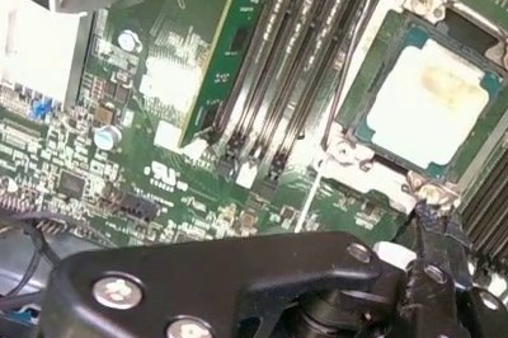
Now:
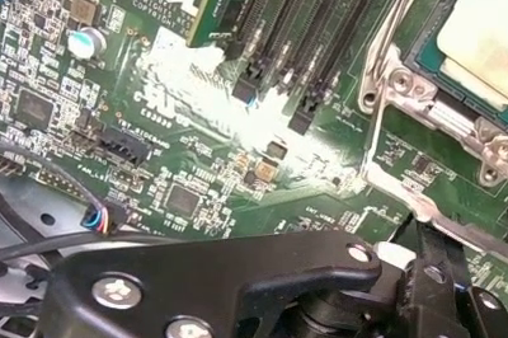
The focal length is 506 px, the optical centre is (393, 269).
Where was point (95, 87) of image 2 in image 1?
[115, 165]
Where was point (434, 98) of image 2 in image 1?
[372, 161]
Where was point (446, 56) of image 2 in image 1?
[375, 131]
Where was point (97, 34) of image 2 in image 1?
[114, 130]
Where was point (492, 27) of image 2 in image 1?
[408, 109]
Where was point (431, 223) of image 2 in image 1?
hidden
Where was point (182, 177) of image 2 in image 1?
[184, 227]
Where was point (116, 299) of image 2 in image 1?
on the gripper
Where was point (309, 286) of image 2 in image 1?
on the gripper
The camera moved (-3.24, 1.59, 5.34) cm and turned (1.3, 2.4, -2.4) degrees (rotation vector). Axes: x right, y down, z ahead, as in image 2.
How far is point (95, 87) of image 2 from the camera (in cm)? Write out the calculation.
In image 1: (115, 165)
Lens distortion: small
With the camera's turn undone = (115, 165) rotated by (-1.3, -2.4, 2.4) degrees = (93, 162)
Disparity in y = 162 - 87 = 75 px
Pixels from centre = 162 - 269 = -107 px
Depth = (focal length * move down - pixels from centre * move ahead) / disparity = (506 * 1.59 - (-107) * 5.34) / 75 = (804.54 - (-571.38)) / 75 = 1375.92 / 75 = 18.3 cm
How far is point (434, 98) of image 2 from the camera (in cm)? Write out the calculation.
In image 1: (372, 161)
Lens distortion: small
With the camera's turn undone = (372, 161) rotated by (-1.3, -2.4, 2.4) degrees = (355, 171)
Disparity in x = 355 - 434 = -79 px
Pixels from centre = 355 - 393 = -38 px
Depth = (focal length * move right - pixels from centre * move ahead) / disparity = (506 * (-3.24) - (-38) * 5.34) / (-79) = (-1639.44 - (-202.92)) / (-79) = -1436.52 / (-79) = 18.2 cm
